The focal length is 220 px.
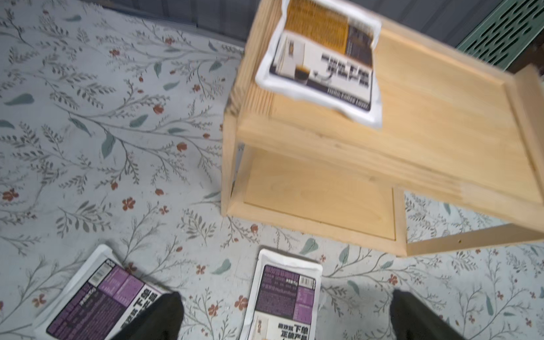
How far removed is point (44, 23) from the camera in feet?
1.27

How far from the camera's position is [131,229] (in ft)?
0.97

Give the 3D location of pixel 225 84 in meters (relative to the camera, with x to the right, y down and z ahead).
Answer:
(-0.084, -0.147, 0.423)

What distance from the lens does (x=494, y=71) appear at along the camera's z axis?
0.25 m

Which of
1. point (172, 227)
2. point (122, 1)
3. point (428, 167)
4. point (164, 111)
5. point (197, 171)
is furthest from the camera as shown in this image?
point (122, 1)

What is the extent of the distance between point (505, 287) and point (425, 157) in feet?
1.41

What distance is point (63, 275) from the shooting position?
265 millimetres

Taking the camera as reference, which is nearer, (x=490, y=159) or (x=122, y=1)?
(x=490, y=159)

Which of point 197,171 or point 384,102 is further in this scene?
point 197,171

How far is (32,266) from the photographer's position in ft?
0.86

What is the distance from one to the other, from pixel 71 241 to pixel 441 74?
0.45m

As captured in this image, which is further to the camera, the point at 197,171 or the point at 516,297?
the point at 516,297

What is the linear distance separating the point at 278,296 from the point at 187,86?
35.0 centimetres

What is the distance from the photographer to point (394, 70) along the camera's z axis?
20.3cm

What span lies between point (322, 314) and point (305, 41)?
12.33 inches

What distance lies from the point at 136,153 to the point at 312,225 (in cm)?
27.7

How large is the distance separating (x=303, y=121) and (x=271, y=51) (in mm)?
52

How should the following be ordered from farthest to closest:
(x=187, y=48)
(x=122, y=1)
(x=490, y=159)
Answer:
(x=122, y=1), (x=187, y=48), (x=490, y=159)

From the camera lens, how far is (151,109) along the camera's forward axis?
37.0cm

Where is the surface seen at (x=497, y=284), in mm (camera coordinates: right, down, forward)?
(414, 196, 379)

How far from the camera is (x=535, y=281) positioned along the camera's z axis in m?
0.40

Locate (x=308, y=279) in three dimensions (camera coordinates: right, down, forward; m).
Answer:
(0.052, 0.145, 0.307)

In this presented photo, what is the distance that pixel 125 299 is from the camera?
0.839ft
